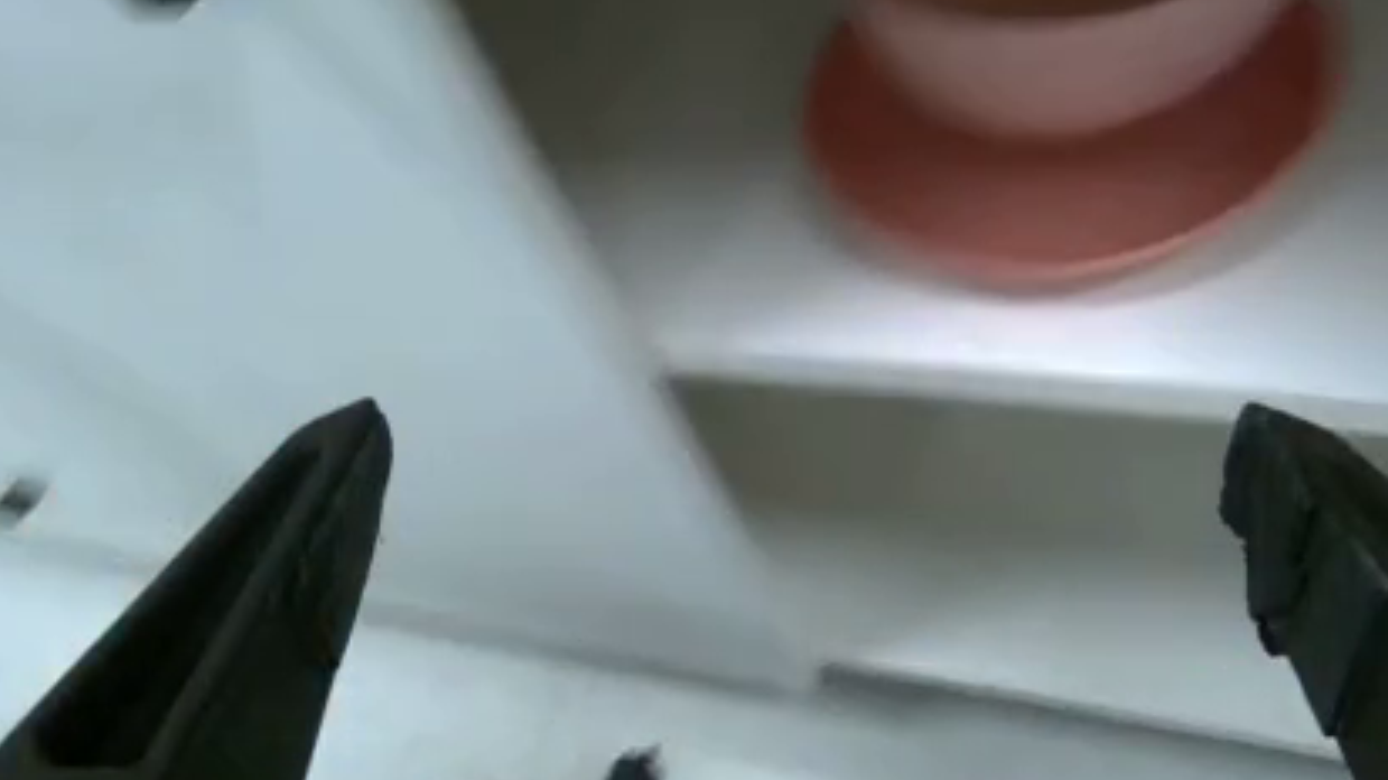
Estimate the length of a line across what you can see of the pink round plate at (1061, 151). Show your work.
Physical size: about 14.4 cm
Opposite edges: (819, 166), (1312, 137)
Size in pixels = sqrt((1312 - 819)^2 + (166 - 137)^2) = 494 px
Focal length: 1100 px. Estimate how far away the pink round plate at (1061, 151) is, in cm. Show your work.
Depth = focal length * physical size / size in pixels = 1100 * 14.4 / 494 = 32.1 cm
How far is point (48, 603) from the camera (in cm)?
94.2
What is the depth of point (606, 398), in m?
0.374
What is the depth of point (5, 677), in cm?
92.8
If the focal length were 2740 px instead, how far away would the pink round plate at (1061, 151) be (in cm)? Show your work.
Depth = focal length * physical size / size in pixels = 2740 * 14.4 / 494 = 79.9 cm
